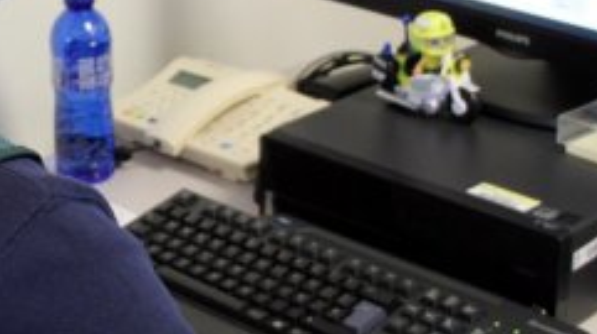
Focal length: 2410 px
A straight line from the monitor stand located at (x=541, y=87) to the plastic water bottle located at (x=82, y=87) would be 0.45 m long.
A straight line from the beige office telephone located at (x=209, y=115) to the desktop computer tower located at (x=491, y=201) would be 0.40 m long.
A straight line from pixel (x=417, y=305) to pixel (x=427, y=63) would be 0.31 m long.
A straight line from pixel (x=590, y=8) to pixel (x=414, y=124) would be 0.20 m long.
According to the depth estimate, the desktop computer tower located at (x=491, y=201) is 2.14 m from the camera.
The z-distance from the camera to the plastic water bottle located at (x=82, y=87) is 2.39 m.
